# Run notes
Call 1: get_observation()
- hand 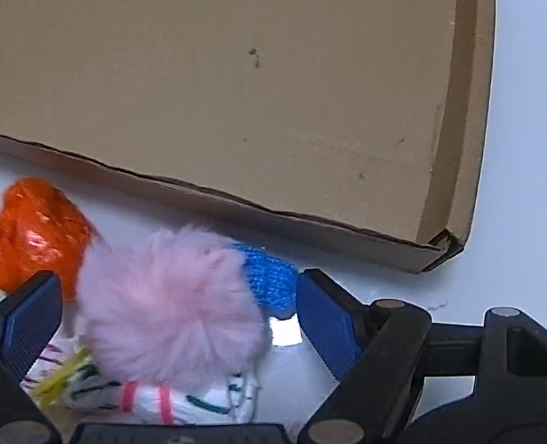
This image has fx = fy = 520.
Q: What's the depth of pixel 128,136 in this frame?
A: 0.197 m or so.
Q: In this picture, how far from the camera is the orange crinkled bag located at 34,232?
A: 0.163 m or so.
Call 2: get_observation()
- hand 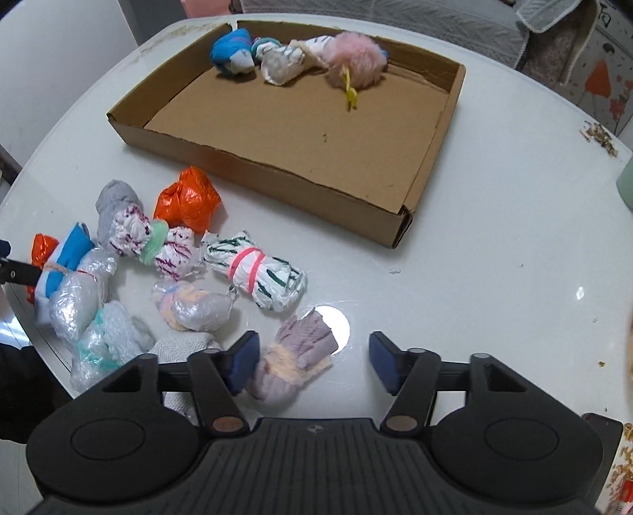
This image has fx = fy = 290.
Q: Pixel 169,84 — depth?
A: The depth is 0.240 m.
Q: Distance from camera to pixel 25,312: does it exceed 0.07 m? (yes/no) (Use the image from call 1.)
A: yes
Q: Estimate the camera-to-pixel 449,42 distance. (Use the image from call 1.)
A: About 0.196 m.
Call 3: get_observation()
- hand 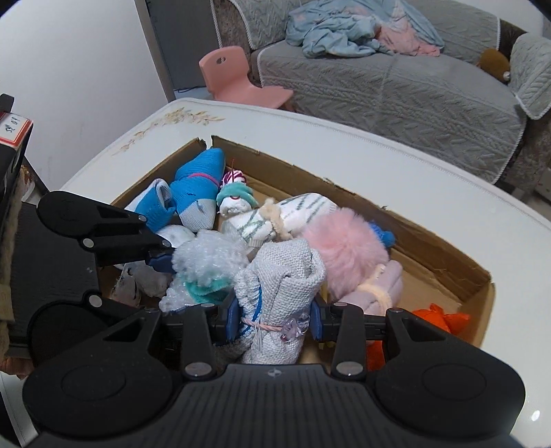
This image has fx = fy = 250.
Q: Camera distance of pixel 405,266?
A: Roughly 0.174 m from the viewpoint.
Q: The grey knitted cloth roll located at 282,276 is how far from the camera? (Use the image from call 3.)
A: Estimated at 0.109 m.
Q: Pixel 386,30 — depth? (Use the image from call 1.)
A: 0.199 m.
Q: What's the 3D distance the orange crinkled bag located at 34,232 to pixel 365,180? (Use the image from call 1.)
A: That's roughly 0.118 m.
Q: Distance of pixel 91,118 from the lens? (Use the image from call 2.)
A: It's 0.285 m away.
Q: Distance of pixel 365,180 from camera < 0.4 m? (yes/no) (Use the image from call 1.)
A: yes
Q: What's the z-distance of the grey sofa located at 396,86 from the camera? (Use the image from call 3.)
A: 0.656 m, roughly.
